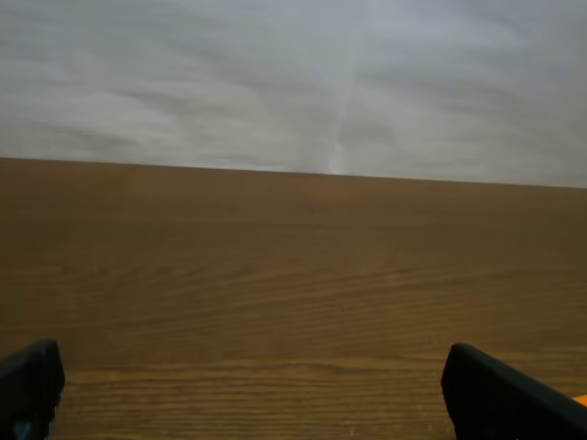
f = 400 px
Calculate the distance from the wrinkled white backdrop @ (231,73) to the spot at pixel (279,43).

7.9 cm or so.

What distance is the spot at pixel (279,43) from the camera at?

Looks like 55.6 cm.

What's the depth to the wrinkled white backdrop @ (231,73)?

The wrinkled white backdrop @ (231,73) sits about 56.1 cm away.

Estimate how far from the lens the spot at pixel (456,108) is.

Estimated at 67.2 cm.

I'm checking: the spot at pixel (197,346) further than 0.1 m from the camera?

Yes.

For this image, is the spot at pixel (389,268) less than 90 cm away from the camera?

Yes.

